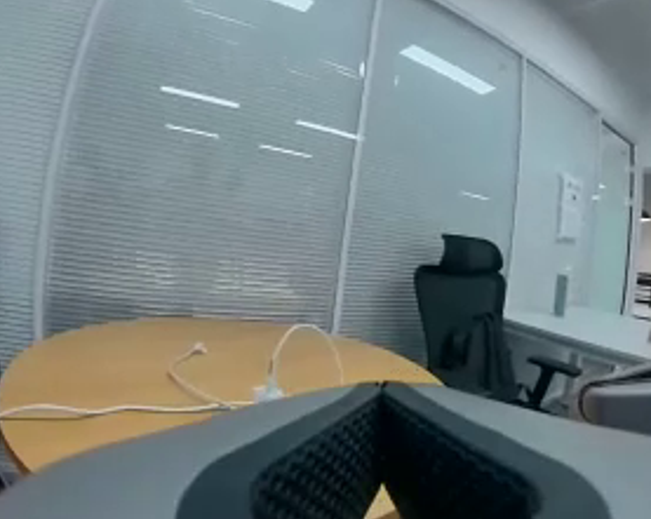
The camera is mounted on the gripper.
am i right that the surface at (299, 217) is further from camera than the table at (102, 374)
yes
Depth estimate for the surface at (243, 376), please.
That's 2.7 ft.
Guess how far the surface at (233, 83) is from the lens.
I'd say 4.0 ft.
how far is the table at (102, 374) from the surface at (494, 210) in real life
Straight line: 6.1 ft.
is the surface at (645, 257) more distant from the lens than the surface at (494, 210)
yes
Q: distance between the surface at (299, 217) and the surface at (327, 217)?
Roughly 0.4 ft.
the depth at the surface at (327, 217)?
That's 4.7 ft.
